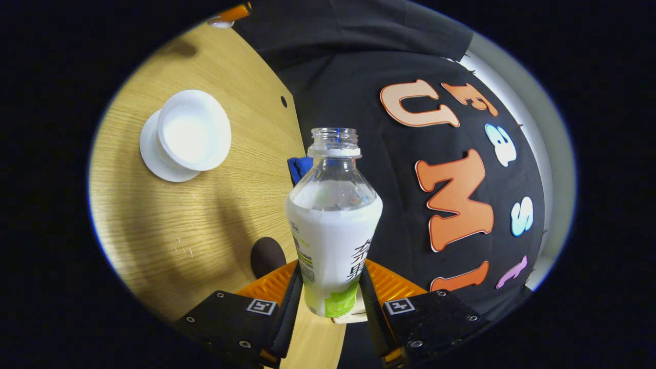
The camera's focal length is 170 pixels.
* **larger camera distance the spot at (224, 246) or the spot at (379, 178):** The spot at (379, 178).
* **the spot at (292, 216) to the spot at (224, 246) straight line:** 0.15 metres.
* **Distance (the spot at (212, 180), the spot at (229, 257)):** 0.11 metres.
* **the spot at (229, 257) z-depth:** 0.16 metres.
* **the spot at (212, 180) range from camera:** 0.17 metres.
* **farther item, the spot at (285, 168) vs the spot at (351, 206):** The spot at (285, 168).
